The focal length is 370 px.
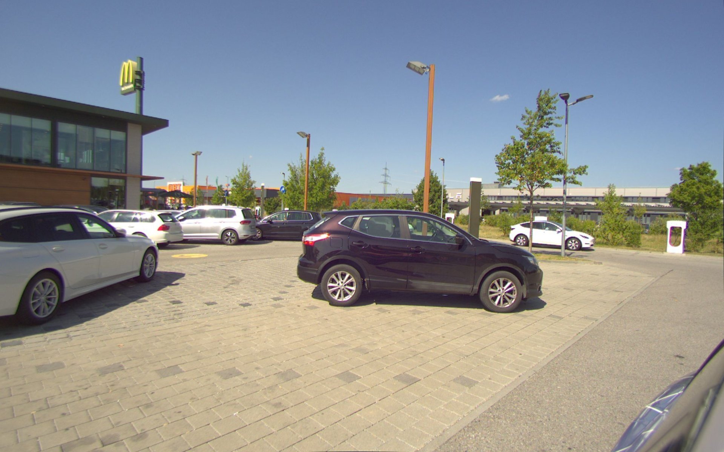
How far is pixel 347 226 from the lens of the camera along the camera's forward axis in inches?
241

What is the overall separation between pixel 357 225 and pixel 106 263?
4354mm

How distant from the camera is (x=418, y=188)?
1500 inches

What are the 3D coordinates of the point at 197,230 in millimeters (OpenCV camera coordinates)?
(-6905, 377, 16159)

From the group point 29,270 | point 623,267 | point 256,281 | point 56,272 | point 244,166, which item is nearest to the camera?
point 29,270

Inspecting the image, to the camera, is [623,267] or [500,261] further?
[623,267]

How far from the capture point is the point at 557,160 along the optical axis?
537 inches

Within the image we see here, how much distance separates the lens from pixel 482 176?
1615 cm

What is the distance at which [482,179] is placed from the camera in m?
16.1

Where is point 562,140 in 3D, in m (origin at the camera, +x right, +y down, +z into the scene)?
(7.91, -3.02, 14.43)

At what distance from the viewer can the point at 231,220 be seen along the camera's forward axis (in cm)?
1623

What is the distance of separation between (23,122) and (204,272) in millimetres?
32867

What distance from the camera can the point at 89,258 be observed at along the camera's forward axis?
5608 mm

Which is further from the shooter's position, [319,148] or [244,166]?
[244,166]

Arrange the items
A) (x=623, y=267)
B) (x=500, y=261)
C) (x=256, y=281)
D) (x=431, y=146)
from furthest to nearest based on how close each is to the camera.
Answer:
(x=623, y=267) > (x=431, y=146) > (x=256, y=281) > (x=500, y=261)

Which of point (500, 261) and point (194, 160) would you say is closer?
point (500, 261)

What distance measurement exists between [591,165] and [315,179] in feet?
47.7

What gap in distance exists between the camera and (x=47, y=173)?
100 ft

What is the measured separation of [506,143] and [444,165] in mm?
15477

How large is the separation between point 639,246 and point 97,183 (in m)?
42.5

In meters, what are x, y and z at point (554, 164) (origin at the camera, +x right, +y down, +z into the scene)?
(7.40, -2.07, 14.02)

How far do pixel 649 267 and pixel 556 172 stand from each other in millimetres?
4366

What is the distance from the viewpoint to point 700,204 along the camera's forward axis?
23.9 m
